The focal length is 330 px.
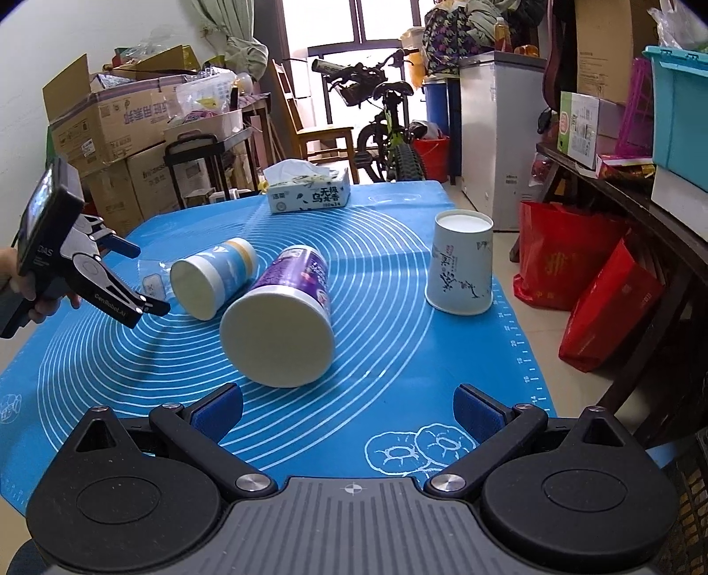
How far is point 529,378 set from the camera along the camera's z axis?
22.0 cm

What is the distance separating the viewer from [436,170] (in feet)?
6.20

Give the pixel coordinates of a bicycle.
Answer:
(385,128)

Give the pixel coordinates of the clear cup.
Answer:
(152,276)

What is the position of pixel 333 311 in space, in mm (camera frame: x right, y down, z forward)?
(-19, 0, 311)

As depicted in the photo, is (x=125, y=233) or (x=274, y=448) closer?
(x=274, y=448)

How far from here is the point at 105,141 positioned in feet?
2.02

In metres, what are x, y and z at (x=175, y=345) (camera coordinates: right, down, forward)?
(-0.177, 0.033, 0.295)

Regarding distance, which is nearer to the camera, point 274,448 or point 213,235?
point 274,448

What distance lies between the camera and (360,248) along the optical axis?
405 mm

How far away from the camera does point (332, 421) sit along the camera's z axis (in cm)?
21.5

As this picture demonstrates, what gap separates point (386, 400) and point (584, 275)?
3.077 feet

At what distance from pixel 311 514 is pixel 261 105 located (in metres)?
1.95

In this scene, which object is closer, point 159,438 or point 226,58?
point 159,438

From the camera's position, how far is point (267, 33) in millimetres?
1556

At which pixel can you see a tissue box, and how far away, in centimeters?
(307, 192), 51.3 centimeters

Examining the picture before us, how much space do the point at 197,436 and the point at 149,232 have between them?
675 millimetres

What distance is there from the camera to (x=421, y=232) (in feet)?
1.40

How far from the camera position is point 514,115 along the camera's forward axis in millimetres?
1030

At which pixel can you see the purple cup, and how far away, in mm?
(283, 319), 209 mm

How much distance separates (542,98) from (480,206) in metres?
0.65
